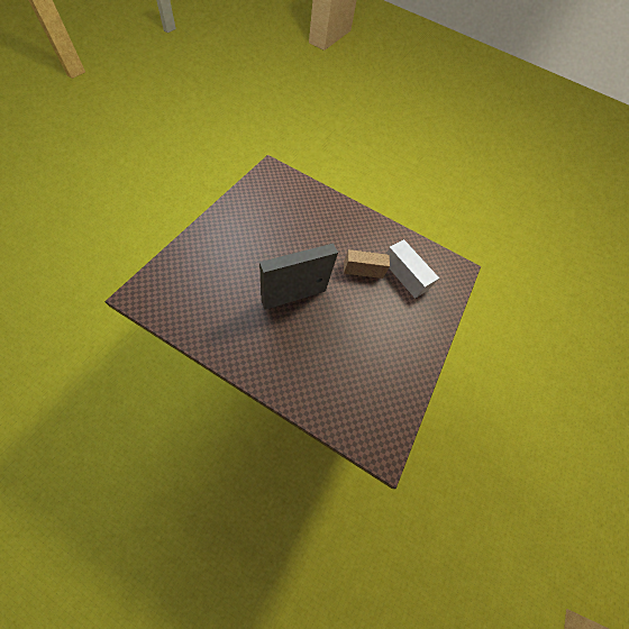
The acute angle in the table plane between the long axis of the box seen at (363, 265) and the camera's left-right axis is 3°.
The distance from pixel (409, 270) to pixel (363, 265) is 13 cm.
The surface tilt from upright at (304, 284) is 0°.
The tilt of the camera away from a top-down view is 28°.
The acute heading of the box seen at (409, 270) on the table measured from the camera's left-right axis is 56°.
